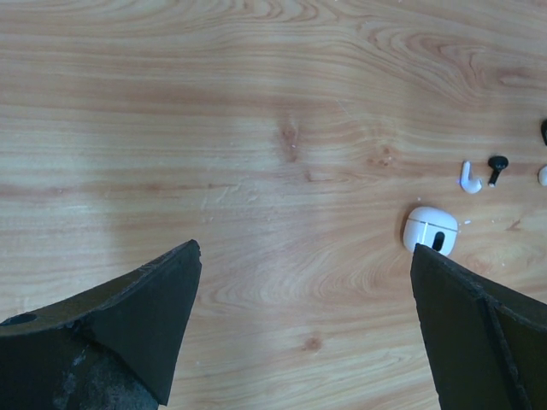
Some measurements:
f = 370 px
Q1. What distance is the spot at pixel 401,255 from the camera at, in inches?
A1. 13.1 in

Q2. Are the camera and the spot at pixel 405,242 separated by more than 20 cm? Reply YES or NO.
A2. YES

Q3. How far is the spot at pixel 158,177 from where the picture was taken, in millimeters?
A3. 255 mm

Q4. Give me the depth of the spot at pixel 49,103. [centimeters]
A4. 23.0 cm

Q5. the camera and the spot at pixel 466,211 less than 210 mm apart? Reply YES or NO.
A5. NO

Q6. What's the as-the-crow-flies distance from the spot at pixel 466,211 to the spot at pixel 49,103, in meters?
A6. 0.357 m

